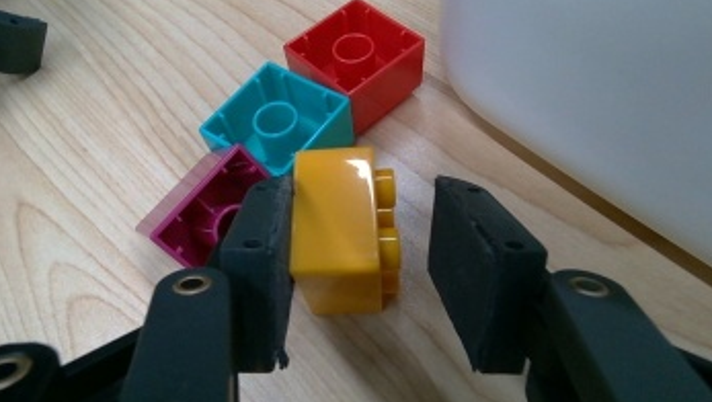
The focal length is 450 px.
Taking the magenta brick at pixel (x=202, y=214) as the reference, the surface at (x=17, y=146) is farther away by 0.046 m.
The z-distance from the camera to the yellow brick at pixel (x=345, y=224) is 0.085 m.
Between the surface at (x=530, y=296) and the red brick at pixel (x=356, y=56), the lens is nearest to the surface at (x=530, y=296).
